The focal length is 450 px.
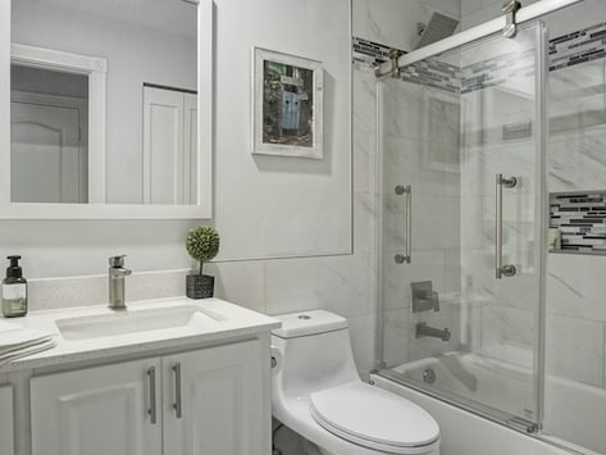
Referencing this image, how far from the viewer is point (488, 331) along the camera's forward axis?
1946 millimetres

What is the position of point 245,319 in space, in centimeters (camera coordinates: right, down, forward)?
(-17, 28, 135)

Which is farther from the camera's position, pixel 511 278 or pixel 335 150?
pixel 335 150

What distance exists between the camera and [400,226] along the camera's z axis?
88.0 inches

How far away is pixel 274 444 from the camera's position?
1.99 metres

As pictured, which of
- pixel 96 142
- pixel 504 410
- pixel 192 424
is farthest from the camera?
pixel 504 410

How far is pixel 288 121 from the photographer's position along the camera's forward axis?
1938mm

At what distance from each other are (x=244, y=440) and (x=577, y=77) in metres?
2.14

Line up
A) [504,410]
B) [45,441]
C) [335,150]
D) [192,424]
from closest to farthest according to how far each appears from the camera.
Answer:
[45,441]
[192,424]
[504,410]
[335,150]

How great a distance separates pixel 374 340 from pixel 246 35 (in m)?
1.57

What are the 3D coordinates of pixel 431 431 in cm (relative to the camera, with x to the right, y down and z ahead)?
(41, 65, 149)

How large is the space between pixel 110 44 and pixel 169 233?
2.28ft

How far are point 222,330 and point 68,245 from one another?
2.09 ft

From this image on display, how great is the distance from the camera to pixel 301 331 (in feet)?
5.92

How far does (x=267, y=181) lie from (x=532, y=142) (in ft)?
3.39

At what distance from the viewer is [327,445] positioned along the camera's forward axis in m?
1.50

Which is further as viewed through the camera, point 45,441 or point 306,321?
point 306,321

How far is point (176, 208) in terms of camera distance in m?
1.63

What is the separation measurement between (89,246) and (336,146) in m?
1.19

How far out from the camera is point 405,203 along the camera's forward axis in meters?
2.21

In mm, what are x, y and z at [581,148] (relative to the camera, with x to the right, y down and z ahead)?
(1293, -373, 2158)

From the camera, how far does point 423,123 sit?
2.15 m
